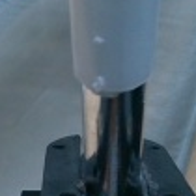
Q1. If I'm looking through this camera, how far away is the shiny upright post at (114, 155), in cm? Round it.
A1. About 8 cm.

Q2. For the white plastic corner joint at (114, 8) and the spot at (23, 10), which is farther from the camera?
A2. The spot at (23, 10).

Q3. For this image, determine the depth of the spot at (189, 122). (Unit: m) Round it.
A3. About 0.32 m.

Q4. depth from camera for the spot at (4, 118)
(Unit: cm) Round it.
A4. About 32 cm.

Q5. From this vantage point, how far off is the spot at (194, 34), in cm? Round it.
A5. About 44 cm.

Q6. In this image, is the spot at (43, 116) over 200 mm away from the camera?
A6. Yep.

